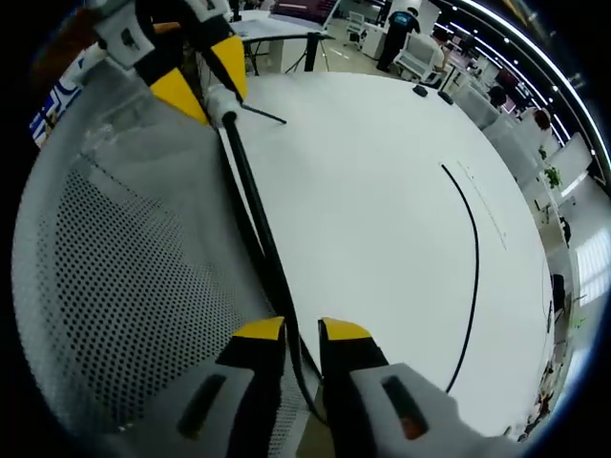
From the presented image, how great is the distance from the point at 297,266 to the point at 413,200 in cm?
24.4

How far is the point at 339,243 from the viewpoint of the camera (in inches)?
10.67

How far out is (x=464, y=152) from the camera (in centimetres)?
47.4

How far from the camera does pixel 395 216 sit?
12.09 inches

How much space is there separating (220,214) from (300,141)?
0.618 feet

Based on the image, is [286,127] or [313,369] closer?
[313,369]

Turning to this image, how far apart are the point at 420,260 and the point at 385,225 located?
8.3 centimetres

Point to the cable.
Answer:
[262, 218]

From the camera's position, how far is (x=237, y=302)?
0.721 ft

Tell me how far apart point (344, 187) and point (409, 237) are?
0.436 ft

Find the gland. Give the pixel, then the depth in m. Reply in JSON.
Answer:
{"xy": [221, 100], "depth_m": 0.094}

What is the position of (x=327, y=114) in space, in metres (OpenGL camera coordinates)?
(0.047, 0.252, -0.381)

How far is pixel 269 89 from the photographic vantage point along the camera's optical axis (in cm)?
39.3

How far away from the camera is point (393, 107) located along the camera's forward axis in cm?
46.3

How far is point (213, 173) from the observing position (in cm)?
28.0

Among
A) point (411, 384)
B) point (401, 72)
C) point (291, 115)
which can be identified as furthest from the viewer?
point (401, 72)

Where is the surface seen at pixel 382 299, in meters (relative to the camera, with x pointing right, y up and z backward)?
(0.104, -0.092, -0.251)

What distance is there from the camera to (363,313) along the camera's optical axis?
239 millimetres

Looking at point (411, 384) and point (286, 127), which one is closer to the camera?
point (411, 384)
